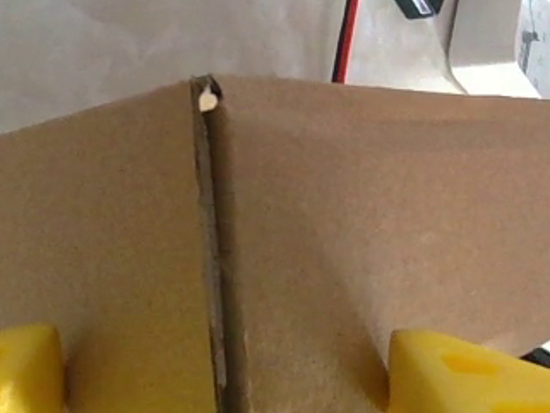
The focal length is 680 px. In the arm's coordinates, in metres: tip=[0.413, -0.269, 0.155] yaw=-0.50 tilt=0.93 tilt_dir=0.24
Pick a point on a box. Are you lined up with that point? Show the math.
Box: pixel (365, 213)
Going straight down, the gripper lands at: (222, 361)
Offset right in the image ≈ 0.013 m
Offset up in the image ≈ 0.021 m
Image right, in the arm's axes = (cos(yaw), sin(yaw)) = (cos(-0.50), sin(-0.50)) = (0.878, -0.479)
Image up, in the arm's axes = (-sin(yaw), cos(yaw)) = (0.479, 0.878)
Move = offset right × image right + offset up × image up = 0.013 × (0.878, -0.479) + 0.021 × (0.479, 0.878) = (0.021, 0.012) m
Target = tip + move = (0.413, -0.269) + (0.021, 0.012) = (0.434, -0.257) m
Length of the move = √(0.021² + 0.012²) = 0.024 m
Lined up (within 0.02 m)? 0.024 ≥ 0.02, so no
